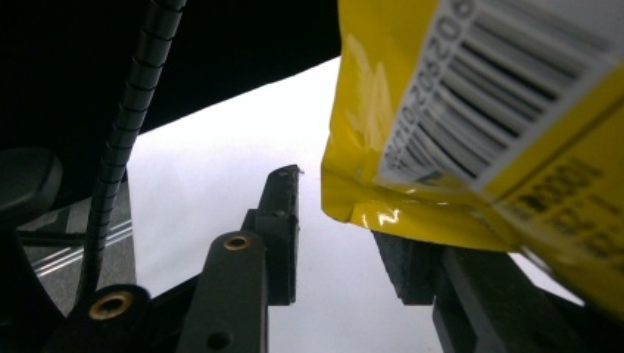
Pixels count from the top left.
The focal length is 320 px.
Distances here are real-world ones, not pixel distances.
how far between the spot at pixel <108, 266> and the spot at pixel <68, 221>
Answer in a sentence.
The spot at pixel <68, 221> lies at a distance from the spot at pixel <108, 266> of about 13.3 in.
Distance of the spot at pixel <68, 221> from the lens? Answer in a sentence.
From the viewpoint of this photo, the spot at pixel <68, 221> is 50.2 in away.
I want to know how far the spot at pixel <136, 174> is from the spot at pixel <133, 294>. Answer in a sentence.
The actual distance between the spot at pixel <136, 174> and the spot at pixel <133, 294> is close to 11.8 in.
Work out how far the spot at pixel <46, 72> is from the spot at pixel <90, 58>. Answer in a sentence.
Measured in 3D, the distance from the spot at pixel <46, 72> to the spot at pixel <90, 58> is 4.4 in.
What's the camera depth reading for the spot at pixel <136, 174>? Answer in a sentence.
The distance between the camera and the spot at pixel <136, 174> comes out to 12.6 in.
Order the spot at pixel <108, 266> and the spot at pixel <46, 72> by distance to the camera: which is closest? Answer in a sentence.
Comparing how far the spot at pixel <108, 266> and the spot at pixel <46, 72> are from the camera, the nearer is the spot at pixel <46, 72>.
